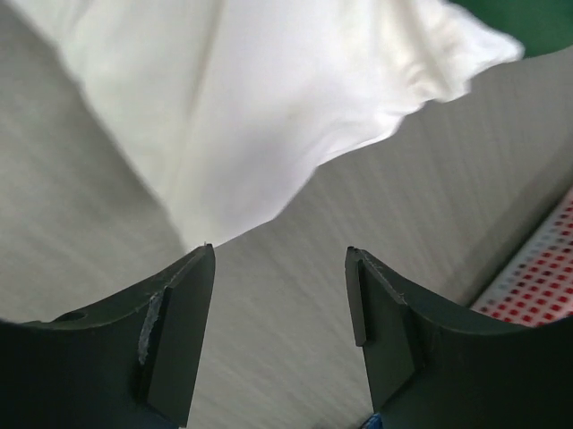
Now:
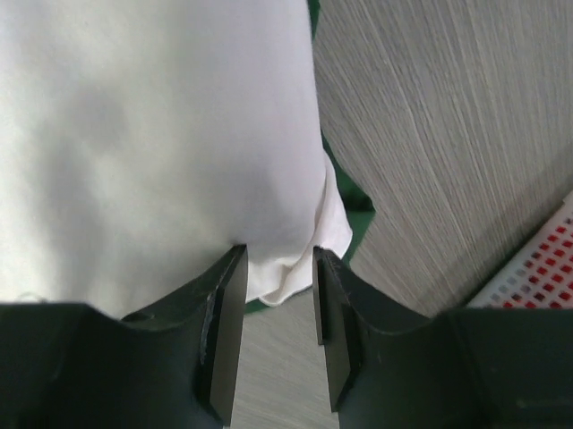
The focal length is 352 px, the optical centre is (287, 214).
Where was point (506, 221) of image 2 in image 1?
[536, 185]
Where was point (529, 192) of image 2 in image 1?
[552, 162]
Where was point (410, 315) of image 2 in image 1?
on the gripper
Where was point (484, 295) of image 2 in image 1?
[524, 251]
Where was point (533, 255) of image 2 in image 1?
[561, 215]
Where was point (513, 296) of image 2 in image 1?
[550, 246]
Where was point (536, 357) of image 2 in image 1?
on the gripper
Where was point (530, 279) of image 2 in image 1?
[562, 232]
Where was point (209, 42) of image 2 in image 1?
out of view
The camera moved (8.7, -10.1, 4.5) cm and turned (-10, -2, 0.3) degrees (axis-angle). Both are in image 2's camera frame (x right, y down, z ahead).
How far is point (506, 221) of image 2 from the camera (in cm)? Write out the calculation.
Same point in image 1: (536, 185)
Lens distortion: small
Without the rotation = (536, 185) rotated by (10, 2, -0.3) degrees = (563, 119)
Disparity in y = 119 − 221 = -102 px
Pixels from centre = 119 − 214 = -95 px
Depth = (focal length × move down − pixels from centre × move ahead) / disparity = (352 × (-10.1) − (-95) × 4.5) / (-102) = (-3555.2 − (-427.5)) / (-102) = -3127.7 / (-102) = 30.7 cm
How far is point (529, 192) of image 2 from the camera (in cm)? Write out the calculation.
Same point in image 1: (552, 162)
Lens distortion: small
Without the rotation = (552, 162) rotated by (10, 2, -0.3) degrees = (584, 93)
Disparity in y = 93 − 192 = -99 px
Pixels from centre = 93 − 214 = -121 px
Depth = (focal length × move down − pixels from centre × move ahead) / disparity = (352 × (-10.1) − (-121) × 4.5) / (-99) = (-3555.2 − (-544.5)) / (-99) = -3010.7 / (-99) = 30.4 cm
